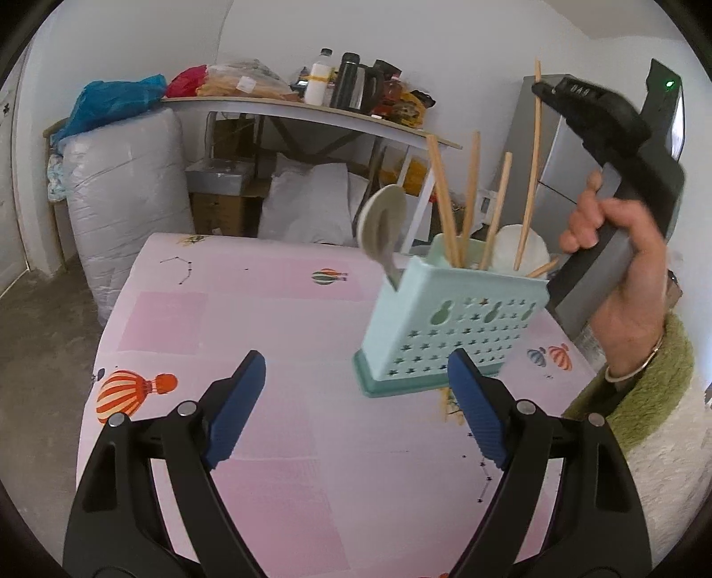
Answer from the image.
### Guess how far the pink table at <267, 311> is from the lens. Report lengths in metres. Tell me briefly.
About 0.30 metres.

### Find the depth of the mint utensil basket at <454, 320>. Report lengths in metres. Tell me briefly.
That's 0.20 metres.

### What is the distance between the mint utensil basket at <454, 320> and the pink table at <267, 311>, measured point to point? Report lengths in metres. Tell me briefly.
Best guess: 0.20 metres.

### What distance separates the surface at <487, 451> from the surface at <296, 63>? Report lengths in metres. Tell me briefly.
Roughly 2.30 metres.

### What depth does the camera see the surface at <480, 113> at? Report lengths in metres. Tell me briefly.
1.72 metres, roughly.

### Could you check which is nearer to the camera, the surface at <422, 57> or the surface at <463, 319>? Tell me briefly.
It looks like the surface at <463, 319> is nearer.

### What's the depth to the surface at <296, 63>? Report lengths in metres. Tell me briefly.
Its depth is about 1.53 metres.

